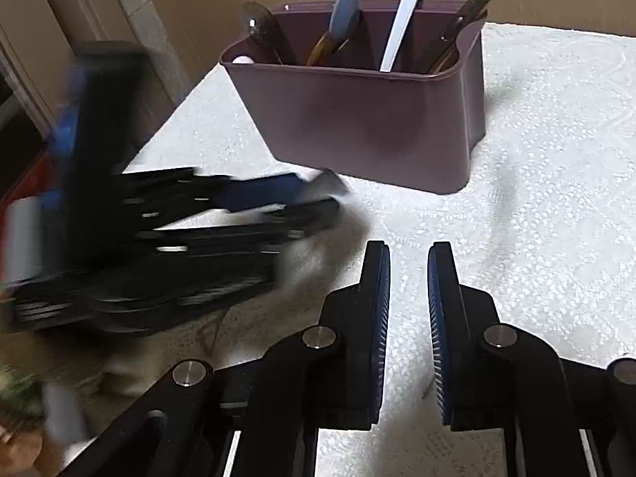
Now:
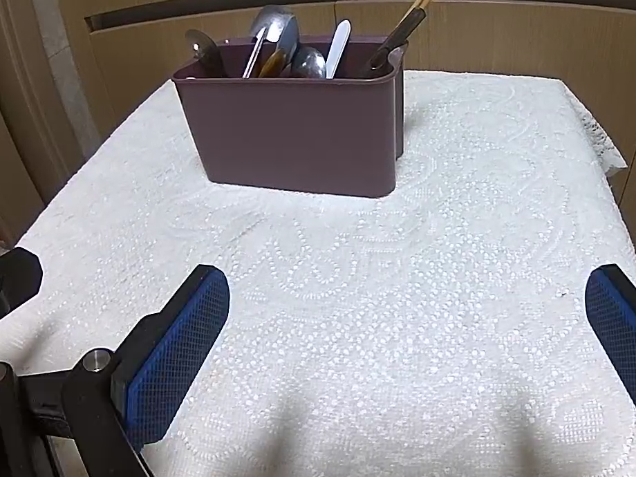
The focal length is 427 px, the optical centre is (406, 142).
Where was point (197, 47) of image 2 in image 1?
[253, 23]
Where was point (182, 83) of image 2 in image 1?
[232, 67]
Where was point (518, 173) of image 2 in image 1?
[612, 176]
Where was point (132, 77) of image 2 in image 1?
[216, 27]
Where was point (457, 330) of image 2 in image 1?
hidden
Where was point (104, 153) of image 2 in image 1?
[177, 118]
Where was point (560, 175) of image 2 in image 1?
out of view
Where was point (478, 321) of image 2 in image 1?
hidden
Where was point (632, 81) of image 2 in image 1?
out of view
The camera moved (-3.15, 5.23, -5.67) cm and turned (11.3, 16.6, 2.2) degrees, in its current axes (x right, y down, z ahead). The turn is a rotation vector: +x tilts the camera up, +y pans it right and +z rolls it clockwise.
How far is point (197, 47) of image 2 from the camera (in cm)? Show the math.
Same point in image 1: (253, 23)
Lens distortion: too large to triangulate
Depth by eye ≈ 34.6 cm
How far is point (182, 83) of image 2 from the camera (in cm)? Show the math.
Same point in image 1: (232, 67)
Lens distortion: too large to triangulate
Depth by eye ≈ 30.6 cm
